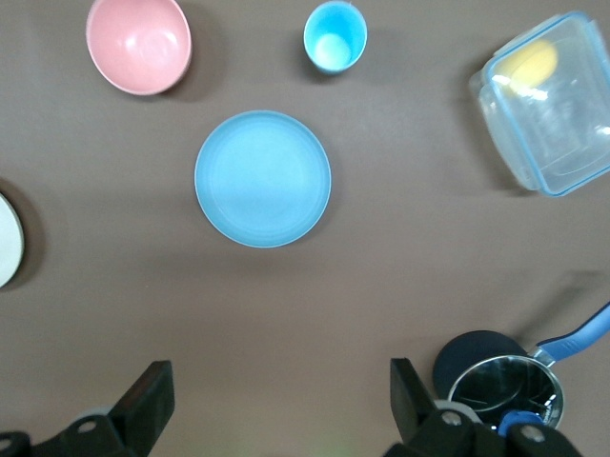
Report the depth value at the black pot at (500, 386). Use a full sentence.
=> Relative to the camera, the black pot at (500, 386) sits at a depth of 58.5 centimeters.
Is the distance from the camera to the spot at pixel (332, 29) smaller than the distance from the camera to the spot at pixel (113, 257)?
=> yes
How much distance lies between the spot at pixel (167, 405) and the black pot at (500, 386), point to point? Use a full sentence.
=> A string stretched from the spot at pixel (167, 405) to the black pot at (500, 386) would measure 60.1 centimeters.
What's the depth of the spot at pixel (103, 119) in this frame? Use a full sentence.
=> The camera's distance to the spot at pixel (103, 119) comes out to 54.6 centimeters.
